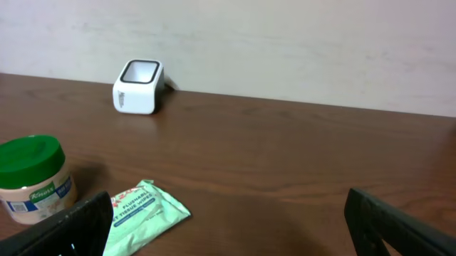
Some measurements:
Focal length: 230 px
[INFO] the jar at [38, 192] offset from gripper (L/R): Left 19.2 centimeters
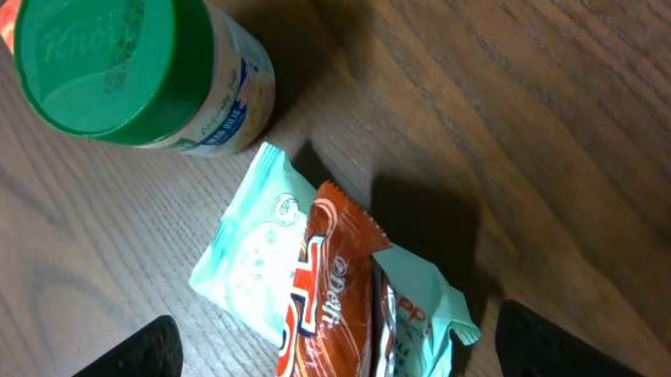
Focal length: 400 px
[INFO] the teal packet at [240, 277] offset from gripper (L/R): Left 4.1 centimeters
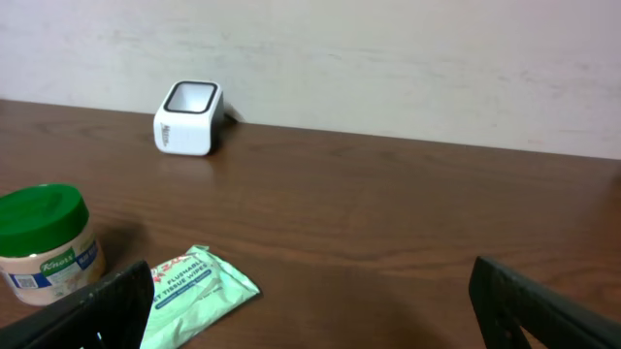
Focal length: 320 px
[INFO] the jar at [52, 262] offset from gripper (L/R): Left 19.3 centimeters
